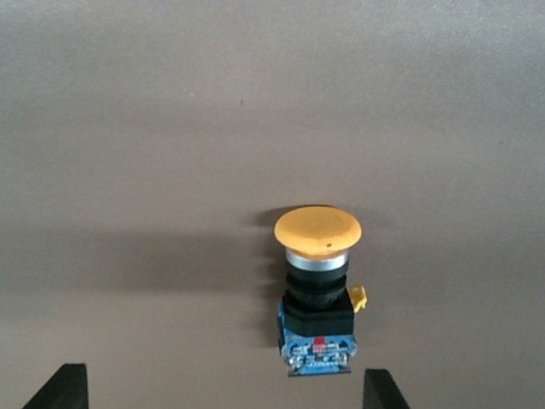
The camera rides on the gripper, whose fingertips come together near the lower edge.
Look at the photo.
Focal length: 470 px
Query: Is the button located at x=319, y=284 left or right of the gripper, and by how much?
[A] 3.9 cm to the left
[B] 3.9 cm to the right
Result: [B]
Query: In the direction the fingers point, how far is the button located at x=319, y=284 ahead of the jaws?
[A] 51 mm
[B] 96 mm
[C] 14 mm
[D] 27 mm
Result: [A]
